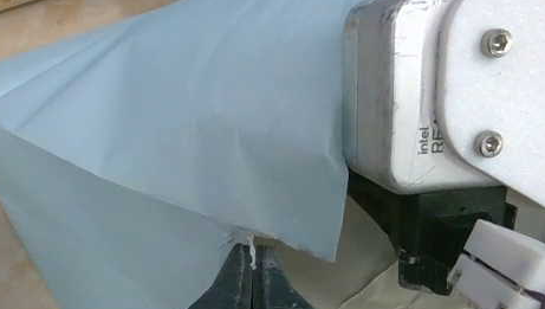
Input: Depth reading at the spot at (x=244, y=130)? Reply in plain English.
Output: Close to 0.155 m.
Input: Depth reading at the spot at (x=279, y=221)? Reply in plain English.
Output: Close to 0.151 m.
Input: Depth reading at the spot at (x=229, y=270)? Reply in plain English.
Output: Close to 0.121 m.
Input: Depth reading at the spot at (x=525, y=7)? Reply in plain English.
Output: Close to 0.103 m.
